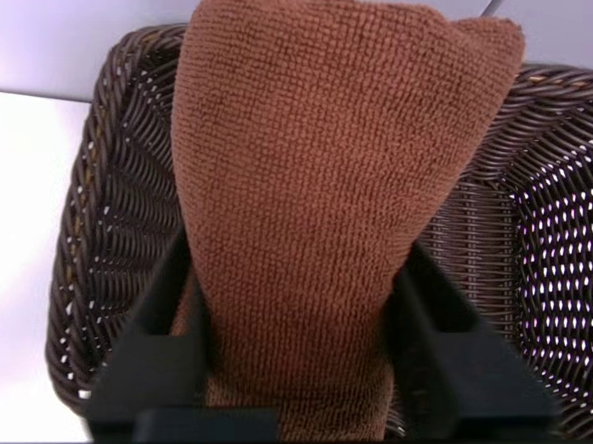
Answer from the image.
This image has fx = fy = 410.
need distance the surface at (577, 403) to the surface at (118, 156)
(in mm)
277 mm

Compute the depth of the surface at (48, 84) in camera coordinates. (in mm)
290 mm

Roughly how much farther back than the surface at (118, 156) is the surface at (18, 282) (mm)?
70 mm

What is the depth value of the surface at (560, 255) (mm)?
270 mm

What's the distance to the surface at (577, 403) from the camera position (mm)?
236 mm

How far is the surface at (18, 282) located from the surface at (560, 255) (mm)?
359 mm

